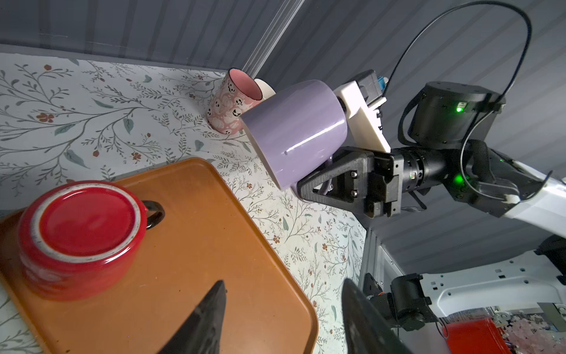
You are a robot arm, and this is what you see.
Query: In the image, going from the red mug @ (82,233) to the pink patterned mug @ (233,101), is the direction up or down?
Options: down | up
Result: up
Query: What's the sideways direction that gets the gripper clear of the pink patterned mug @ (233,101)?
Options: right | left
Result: right
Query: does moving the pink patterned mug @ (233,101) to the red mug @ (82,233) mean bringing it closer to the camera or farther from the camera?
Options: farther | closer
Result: closer
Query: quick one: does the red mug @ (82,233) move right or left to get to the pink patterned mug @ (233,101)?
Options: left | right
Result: right
